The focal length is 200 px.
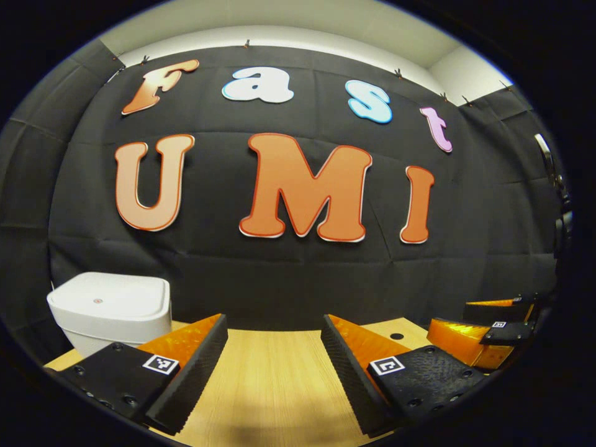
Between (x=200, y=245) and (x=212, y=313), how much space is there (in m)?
0.273

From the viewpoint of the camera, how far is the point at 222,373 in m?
0.341

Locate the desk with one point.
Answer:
(268, 385)

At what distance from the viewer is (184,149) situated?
488mm

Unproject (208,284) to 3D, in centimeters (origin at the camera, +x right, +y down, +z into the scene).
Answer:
(-27.5, 21.9, 54.9)

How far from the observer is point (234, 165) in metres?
0.525

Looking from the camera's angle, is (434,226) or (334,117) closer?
(334,117)

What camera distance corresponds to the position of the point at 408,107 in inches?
23.16

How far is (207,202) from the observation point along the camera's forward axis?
52.4 centimetres

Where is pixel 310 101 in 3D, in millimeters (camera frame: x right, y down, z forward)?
(57, -461, 547)

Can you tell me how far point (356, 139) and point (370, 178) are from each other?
0.486 feet

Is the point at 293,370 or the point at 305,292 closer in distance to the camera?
the point at 293,370

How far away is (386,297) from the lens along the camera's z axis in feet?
2.108

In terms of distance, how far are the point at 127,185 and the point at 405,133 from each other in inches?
40.13

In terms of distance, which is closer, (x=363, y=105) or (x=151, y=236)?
(x=151, y=236)

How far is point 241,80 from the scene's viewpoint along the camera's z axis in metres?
0.514

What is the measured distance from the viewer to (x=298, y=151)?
53.9 centimetres

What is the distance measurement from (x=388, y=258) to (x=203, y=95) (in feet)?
2.974

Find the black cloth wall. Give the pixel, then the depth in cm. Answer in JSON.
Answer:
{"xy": [274, 274], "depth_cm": 57.4}
